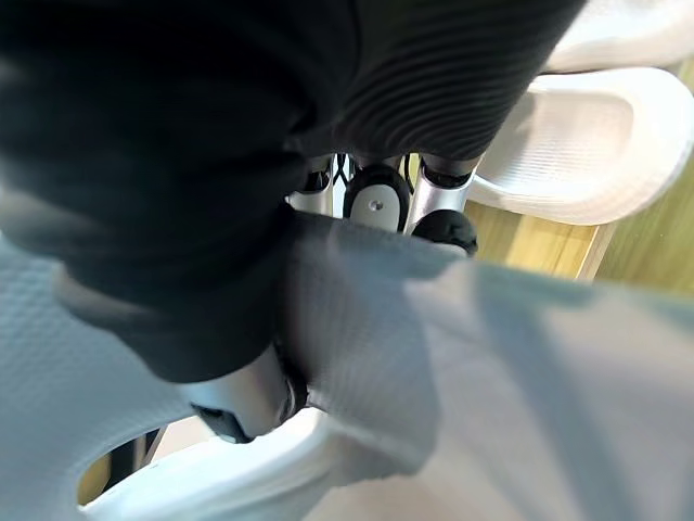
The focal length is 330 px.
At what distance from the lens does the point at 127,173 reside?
1.58 inches

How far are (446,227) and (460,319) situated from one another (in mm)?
54

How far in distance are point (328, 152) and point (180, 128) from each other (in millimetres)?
42

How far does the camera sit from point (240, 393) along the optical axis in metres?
0.07

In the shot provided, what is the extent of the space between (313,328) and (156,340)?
0.04 m

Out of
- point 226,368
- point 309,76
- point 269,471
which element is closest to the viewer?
point 309,76

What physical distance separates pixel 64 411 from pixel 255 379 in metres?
0.04

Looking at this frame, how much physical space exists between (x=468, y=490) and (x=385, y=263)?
0.07m

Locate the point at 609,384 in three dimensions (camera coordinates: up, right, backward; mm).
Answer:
(-24, 59, -71)

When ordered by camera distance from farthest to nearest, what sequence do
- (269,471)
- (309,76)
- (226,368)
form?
(269,471)
(226,368)
(309,76)

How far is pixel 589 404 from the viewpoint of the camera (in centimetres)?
7.2

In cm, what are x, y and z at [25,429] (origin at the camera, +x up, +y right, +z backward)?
(-3.4, -6.9, -7.1)

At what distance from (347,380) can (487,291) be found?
44 mm

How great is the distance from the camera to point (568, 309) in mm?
77

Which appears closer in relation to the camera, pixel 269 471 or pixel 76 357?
pixel 76 357

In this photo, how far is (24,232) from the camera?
0.04 meters

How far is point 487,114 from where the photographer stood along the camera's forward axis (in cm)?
6.8

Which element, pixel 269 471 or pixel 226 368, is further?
pixel 269 471

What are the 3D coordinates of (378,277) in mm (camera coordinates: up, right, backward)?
(-1, 10, -80)

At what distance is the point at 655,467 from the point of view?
0.07 meters

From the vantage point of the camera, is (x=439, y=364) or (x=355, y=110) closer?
(x=355, y=110)

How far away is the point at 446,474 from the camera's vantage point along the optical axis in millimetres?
93

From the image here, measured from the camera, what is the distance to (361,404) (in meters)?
0.09
